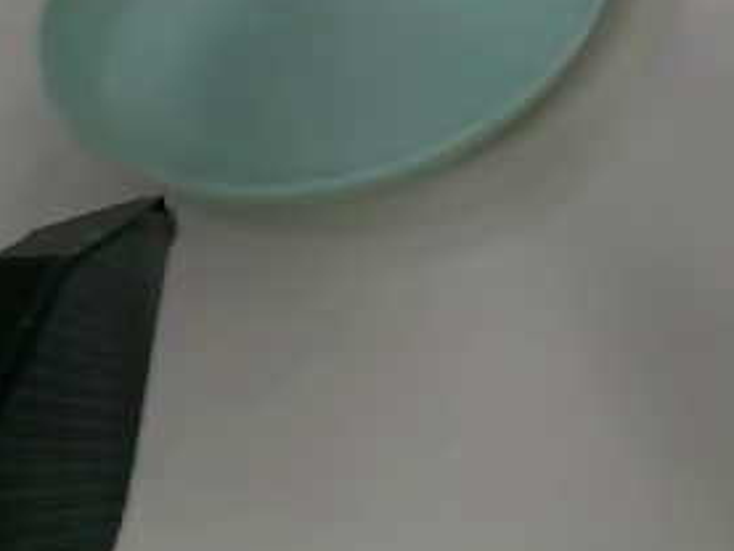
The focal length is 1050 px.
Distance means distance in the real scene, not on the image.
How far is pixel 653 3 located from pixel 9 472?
0.270m

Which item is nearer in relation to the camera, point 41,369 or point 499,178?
point 41,369

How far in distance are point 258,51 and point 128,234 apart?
0.807 ft

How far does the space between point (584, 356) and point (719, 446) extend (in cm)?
3.6

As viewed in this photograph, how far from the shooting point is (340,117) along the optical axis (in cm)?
30.0

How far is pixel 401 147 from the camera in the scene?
283 millimetres

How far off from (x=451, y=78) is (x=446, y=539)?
13.1cm

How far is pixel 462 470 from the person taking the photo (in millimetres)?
237

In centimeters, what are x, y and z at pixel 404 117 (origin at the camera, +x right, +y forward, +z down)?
(1.1, 29.2, -4.4)

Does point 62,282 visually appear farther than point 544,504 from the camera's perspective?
No

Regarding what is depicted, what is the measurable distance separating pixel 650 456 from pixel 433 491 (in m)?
0.047

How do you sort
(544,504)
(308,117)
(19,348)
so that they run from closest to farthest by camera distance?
1. (19,348)
2. (544,504)
3. (308,117)

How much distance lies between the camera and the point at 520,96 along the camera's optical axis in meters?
0.278

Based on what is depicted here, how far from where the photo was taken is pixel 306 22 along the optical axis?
0.330m

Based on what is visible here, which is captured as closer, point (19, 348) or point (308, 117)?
point (19, 348)

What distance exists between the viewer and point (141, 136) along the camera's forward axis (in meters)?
0.310

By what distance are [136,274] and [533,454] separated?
0.518 feet

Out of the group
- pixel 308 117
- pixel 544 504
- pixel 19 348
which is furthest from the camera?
pixel 308 117

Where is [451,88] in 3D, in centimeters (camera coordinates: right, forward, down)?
(2.4, 29.4, -5.3)

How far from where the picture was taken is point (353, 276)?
0.270m

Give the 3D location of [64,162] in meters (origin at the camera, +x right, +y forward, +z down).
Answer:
(-0.092, 0.324, -0.035)

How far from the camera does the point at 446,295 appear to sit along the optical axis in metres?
0.261

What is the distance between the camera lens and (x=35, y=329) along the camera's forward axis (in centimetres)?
7.4
